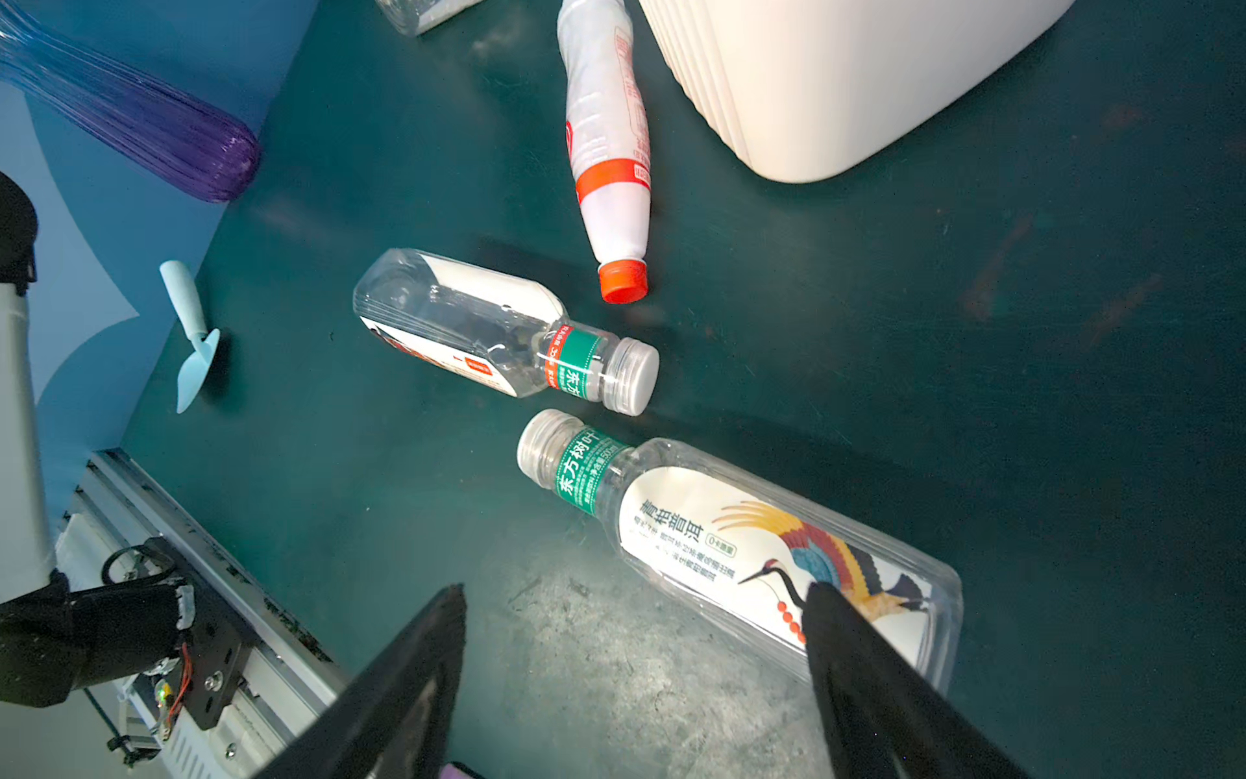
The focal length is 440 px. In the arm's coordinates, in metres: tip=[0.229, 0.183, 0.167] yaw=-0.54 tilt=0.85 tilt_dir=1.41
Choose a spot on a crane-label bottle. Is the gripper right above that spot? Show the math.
Crane-label bottle: at (742, 533)
Where the gripper would land: (710, 564)
Offset right in the image: about 0.013 m
Offset up in the image: about 0.011 m
Image right, in the arm's axes = (cos(yaw), sin(yaw)) = (cos(-0.54), sin(-0.54)) = (0.858, -0.514)
Image up, in the arm's axes = (-sin(yaw), cos(yaw)) = (0.514, 0.858)
Move = offset right * image right + offset up * image up = 0.013 * (0.858, -0.514) + 0.011 * (0.514, 0.858) = (0.017, 0.003) m
New position = tip + move = (0.229, 0.183) + (0.017, 0.003) = (0.246, 0.186) m
Length of the move = sqrt(0.017^2 + 0.003^2) = 0.017 m
Lined up (within 0.02 m)? 0.017 < 0.02, so yes
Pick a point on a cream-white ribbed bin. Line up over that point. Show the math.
Cream-white ribbed bin: at (842, 88)
Where the gripper would land: (710, 564)
Offset right in the image: about 0.075 m
Offset up in the image: about 0.185 m
Image right, in the arm's axes = (cos(yaw), sin(yaw)) = (cos(-0.54), sin(-0.54)) = (0.858, -0.514)
Image up, in the arm's axes = (-sin(yaw), cos(yaw)) = (0.514, 0.858)
Move = offset right * image right + offset up * image up = 0.075 * (0.858, -0.514) + 0.185 * (0.514, 0.858) = (0.159, 0.120) m
New position = tip + move = (0.229, 0.183) + (0.159, 0.120) = (0.388, 0.303) m
Length of the move = sqrt(0.159^2 + 0.120^2) = 0.199 m
Already lined up (within 0.02 m)? 0.199 >= 0.02, so no
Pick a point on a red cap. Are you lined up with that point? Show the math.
Red cap: at (623, 282)
Where the gripper would land: (710, 564)
Offset right in the image: about -0.051 m
Offset up in the image: about 0.145 m
Image right, in the arm's axes = (cos(yaw), sin(yaw)) = (cos(-0.54), sin(-0.54)) = (0.858, -0.514)
Image up, in the arm's axes = (-sin(yaw), cos(yaw)) = (0.514, 0.858)
Move = offset right * image right + offset up * image up = -0.051 * (0.858, -0.514) + 0.145 * (0.514, 0.858) = (0.031, 0.151) m
New position = tip + move = (0.229, 0.183) + (0.031, 0.151) = (0.260, 0.334) m
Length of the move = sqrt(0.031^2 + 0.151^2) = 0.154 m
Lined up (within 0.02 m)? 0.154 >= 0.02, so no
